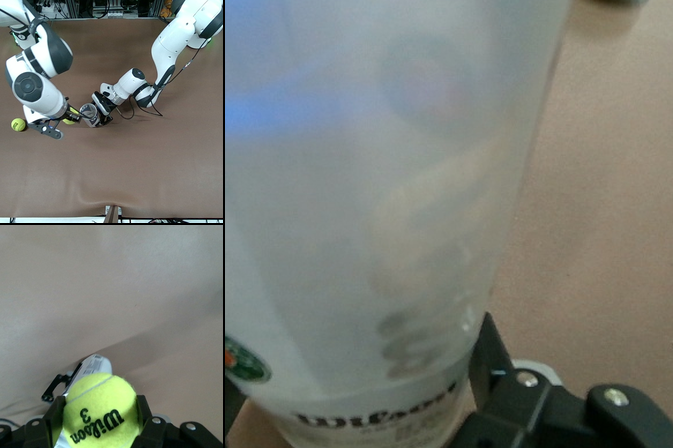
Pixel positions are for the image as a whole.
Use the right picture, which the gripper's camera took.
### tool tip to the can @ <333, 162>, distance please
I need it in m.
0.125

